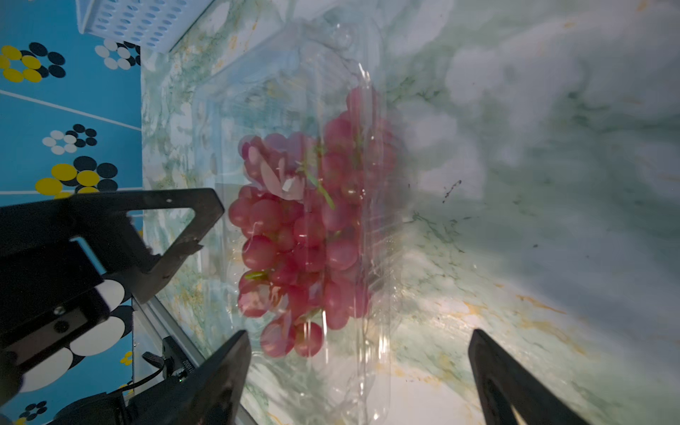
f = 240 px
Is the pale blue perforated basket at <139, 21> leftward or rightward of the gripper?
Left
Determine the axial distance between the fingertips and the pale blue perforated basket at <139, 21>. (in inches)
10.7 inches
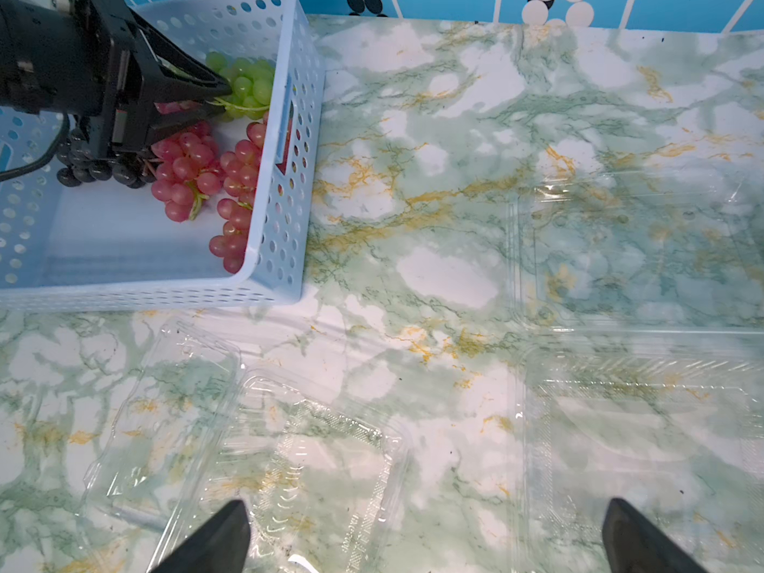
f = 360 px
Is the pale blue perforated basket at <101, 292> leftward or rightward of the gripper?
Left
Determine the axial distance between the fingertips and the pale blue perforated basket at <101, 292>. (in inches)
7.4 inches
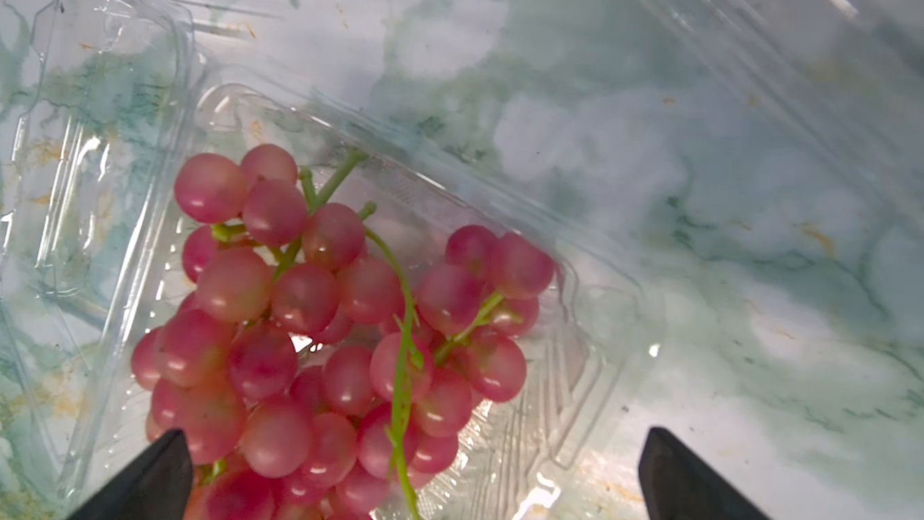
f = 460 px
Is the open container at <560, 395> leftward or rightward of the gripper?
Right
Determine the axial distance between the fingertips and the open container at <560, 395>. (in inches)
1.9 inches
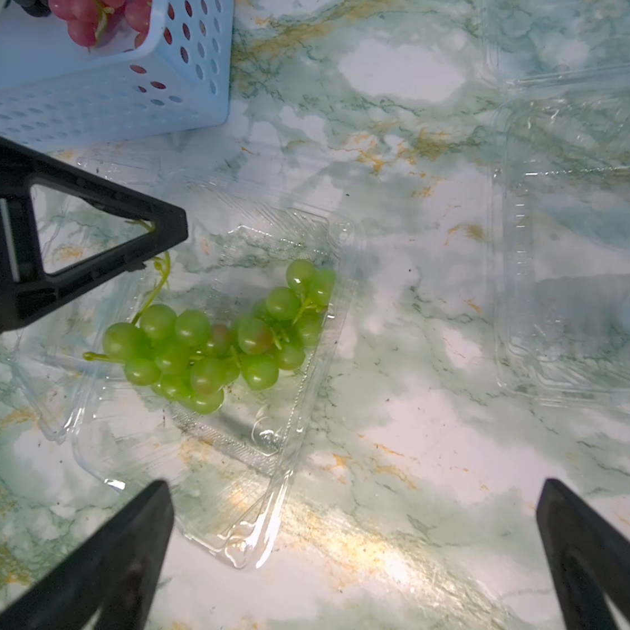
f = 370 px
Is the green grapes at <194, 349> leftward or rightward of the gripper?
Left
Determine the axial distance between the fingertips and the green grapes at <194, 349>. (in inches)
4.1 inches
